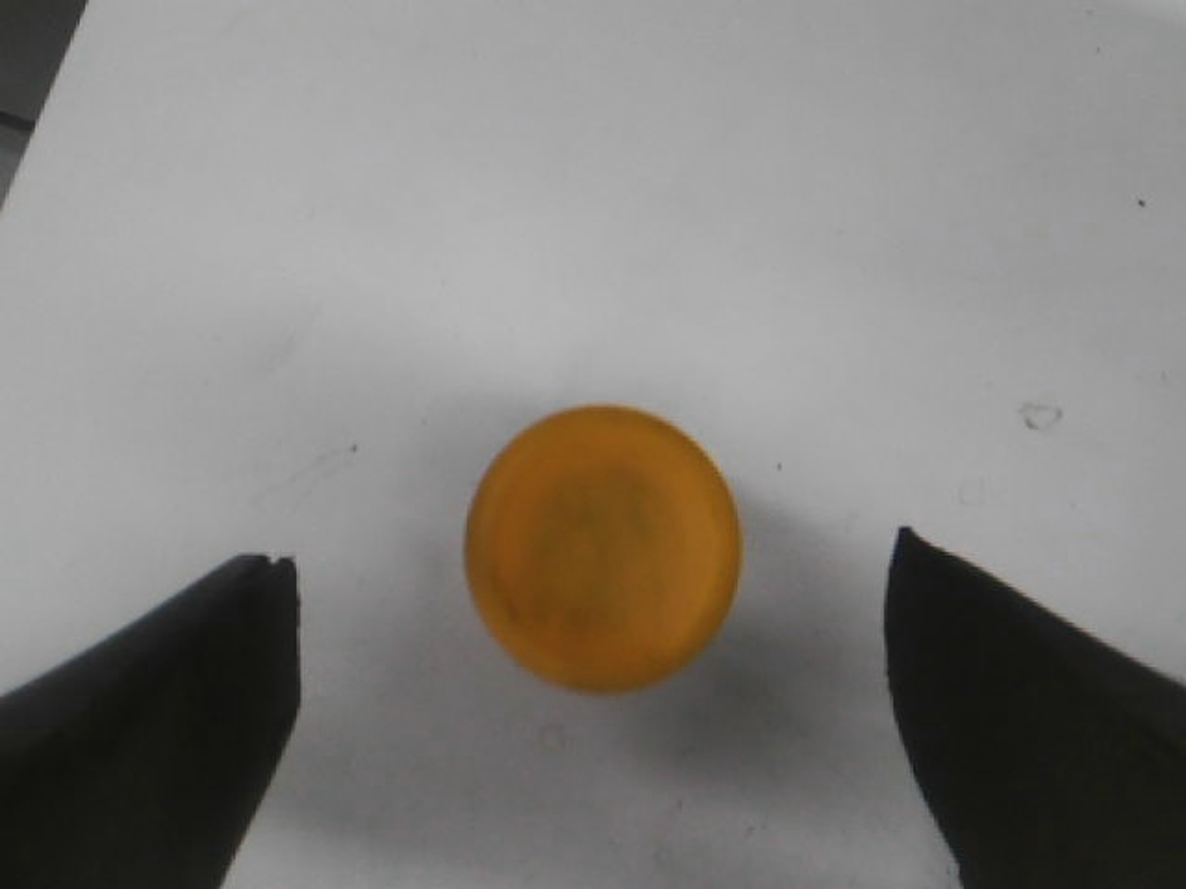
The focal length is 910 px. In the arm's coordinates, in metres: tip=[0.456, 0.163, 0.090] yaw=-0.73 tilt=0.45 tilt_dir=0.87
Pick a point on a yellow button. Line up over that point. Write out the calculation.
Yellow button: pixel (603, 536)
Spot straight below the gripper: (590, 657)
Error right in the picture ≈ 0.001 m
Error up in the picture ≈ 0.017 m
Picture right, in the arm's axes = (cos(yaw), sin(yaw)) = (cos(-0.73), sin(-0.73)) = (0.745, -0.667)
Picture up, in the arm's axes = (-sin(yaw), cos(yaw)) = (0.667, 0.745)
Move = error right × picture right + error up × picture up = 0.001 × (0.745, -0.667) + 0.017 × (0.667, 0.745) = (0.012, 0.012) m
Goal = tip + move = (0.456, 0.163) + (0.012, 0.012) = (0.468, 0.175) m
Distance to move = √(0.012² + 0.012²) = 0.017 m
Lined up before moving (within 0.02 m)? 0.017 < 0.02, so yes
